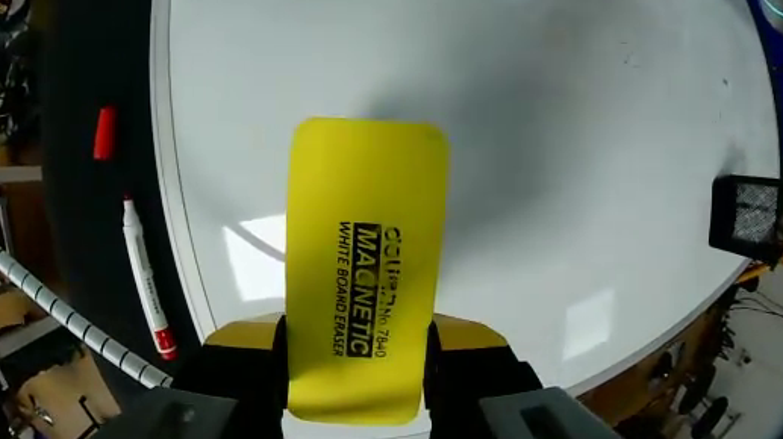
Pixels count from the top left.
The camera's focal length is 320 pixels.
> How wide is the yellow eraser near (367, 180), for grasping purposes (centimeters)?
Roughly 4.3 cm
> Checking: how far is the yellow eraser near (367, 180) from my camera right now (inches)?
Roughly 3.5 in
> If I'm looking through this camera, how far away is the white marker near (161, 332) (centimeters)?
Roughly 18.3 cm
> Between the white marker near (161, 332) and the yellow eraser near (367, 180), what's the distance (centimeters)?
Roughly 20.7 cm
